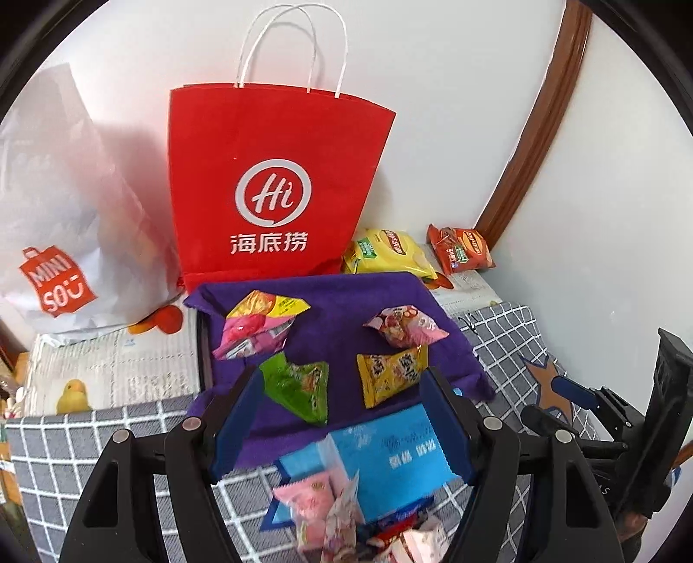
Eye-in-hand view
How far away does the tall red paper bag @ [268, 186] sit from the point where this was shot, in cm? About 26 centimeters.
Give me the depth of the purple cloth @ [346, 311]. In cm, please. Looks like 38 centimeters.
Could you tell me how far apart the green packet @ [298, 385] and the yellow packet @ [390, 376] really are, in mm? That's roughly 105 millimeters.
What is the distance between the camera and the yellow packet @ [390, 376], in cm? The camera is 28 centimeters from the yellow packet @ [390, 376].
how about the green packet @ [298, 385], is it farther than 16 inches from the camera No.
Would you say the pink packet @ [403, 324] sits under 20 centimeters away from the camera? No.
